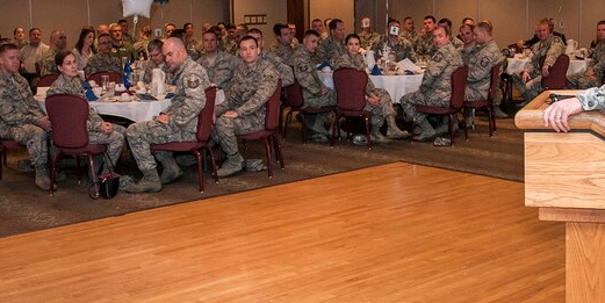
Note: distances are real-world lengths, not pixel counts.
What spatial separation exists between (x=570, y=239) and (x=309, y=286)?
254cm

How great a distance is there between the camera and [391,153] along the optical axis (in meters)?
10.2

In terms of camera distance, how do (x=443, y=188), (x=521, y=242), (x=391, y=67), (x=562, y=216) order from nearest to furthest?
1. (x=562, y=216)
2. (x=521, y=242)
3. (x=443, y=188)
4. (x=391, y=67)

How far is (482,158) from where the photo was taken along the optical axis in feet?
32.1

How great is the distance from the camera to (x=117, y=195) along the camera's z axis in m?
8.29

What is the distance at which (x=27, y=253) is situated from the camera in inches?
253

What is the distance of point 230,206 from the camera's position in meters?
7.83

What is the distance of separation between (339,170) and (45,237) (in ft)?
11.1

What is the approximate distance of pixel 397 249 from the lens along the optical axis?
20.7 ft

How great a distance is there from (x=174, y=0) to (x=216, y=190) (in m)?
11.8

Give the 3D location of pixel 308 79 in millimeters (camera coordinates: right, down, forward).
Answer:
(69, -845, 10931)

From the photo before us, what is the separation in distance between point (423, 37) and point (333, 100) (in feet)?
15.4

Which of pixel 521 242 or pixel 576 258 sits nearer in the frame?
pixel 576 258

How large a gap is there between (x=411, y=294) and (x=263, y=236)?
1.72 metres

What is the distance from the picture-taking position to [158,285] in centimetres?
565

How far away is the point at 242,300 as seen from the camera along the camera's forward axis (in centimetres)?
533

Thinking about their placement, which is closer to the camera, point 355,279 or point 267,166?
point 355,279

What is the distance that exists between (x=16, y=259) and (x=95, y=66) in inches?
245

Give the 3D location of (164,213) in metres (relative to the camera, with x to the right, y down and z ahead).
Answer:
(-1.14, 0.51, 7.65)

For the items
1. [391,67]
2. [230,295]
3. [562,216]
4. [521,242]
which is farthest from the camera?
[391,67]

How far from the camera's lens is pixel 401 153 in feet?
33.5

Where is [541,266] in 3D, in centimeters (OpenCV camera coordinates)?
(151, 72, 582)

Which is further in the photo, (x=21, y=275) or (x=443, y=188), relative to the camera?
(x=443, y=188)
